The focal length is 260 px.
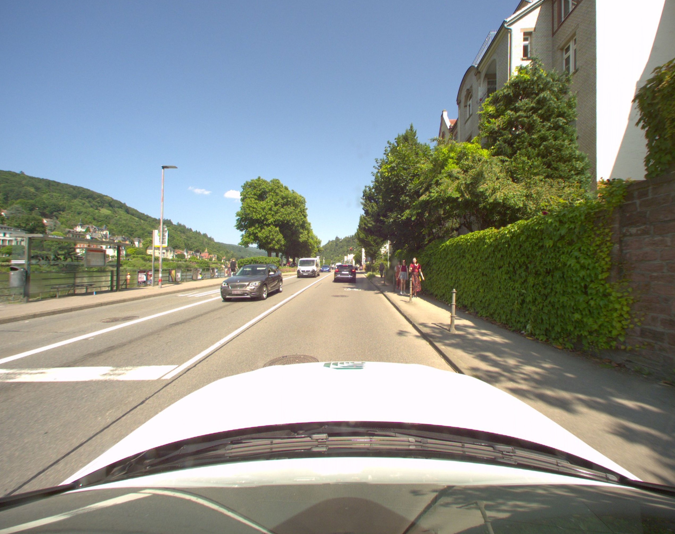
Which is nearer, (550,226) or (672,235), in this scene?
(672,235)

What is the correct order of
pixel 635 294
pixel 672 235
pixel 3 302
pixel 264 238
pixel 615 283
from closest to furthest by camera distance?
pixel 672 235 < pixel 635 294 < pixel 615 283 < pixel 3 302 < pixel 264 238

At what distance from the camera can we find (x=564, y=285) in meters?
4.34

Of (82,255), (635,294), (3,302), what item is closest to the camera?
(635,294)

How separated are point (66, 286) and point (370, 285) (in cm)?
1563

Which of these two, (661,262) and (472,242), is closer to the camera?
(661,262)

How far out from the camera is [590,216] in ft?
13.2

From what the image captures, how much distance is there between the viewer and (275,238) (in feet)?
141

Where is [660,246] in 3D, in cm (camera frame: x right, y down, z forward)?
(396, -25, 311)

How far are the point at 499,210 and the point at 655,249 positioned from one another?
613cm

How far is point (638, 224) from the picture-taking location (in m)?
3.33

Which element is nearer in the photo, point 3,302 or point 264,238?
point 3,302

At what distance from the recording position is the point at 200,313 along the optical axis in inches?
318

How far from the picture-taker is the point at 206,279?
23.3m

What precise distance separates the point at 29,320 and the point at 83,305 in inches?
70.7

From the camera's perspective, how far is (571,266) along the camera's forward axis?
4147 mm

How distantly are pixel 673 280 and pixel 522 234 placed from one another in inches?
96.8

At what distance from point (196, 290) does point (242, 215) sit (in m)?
32.3

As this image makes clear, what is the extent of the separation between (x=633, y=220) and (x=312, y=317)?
632 cm

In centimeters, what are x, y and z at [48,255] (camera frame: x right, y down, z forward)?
(-1188, -47, 1079)

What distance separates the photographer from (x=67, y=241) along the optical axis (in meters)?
11.4

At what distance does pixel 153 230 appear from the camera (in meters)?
16.2

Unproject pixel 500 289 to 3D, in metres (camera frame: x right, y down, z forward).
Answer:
(3.89, 0.52, 6.11)
